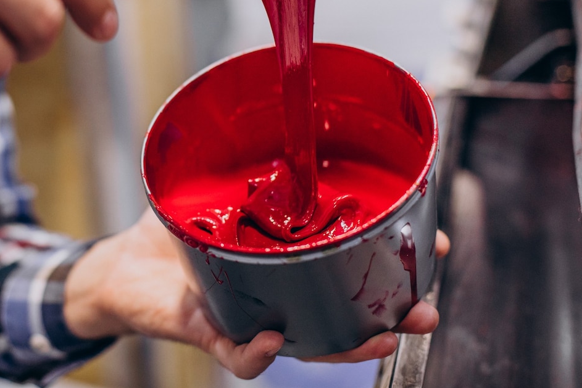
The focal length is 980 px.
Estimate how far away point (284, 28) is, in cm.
44.9
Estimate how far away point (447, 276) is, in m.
0.511
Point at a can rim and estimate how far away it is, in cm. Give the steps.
Location: (313, 248)
Edges: (150, 200), (434, 167)
Apparent span = √((434 - 150)² + (200 - 167)²) = 286 px
Real span ≈ 11.6 cm
Distance from the camera = focal length × real span / apparent span = 980 × 11.6 / 286 = 39.7 cm
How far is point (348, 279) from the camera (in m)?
0.403
